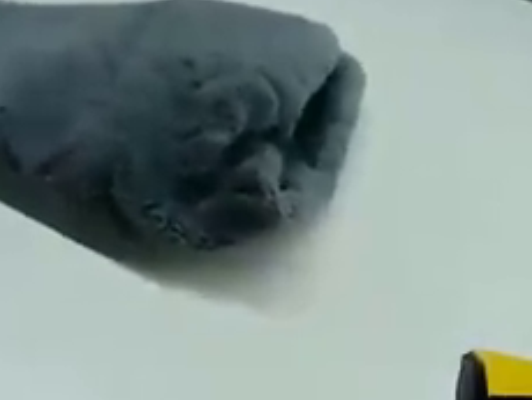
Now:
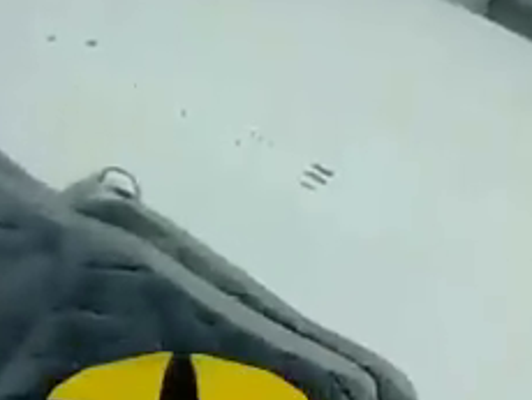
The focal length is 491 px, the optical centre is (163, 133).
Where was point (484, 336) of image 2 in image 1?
[398, 70]
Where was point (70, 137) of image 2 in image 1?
hidden
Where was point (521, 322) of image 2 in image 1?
[423, 68]
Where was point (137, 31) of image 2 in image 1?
out of view
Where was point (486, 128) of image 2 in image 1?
out of view
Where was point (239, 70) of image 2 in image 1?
out of view
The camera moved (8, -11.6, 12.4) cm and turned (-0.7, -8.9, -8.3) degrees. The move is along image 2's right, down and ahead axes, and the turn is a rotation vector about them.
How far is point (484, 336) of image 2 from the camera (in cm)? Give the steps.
Match in image 1: (398, 70)
Lens distortion: too large to triangulate
Depth by eye: about 17.9 cm
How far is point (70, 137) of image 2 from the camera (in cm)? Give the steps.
Match in image 1: hidden, so can't triangulate
Depth by eye: about 27.4 cm
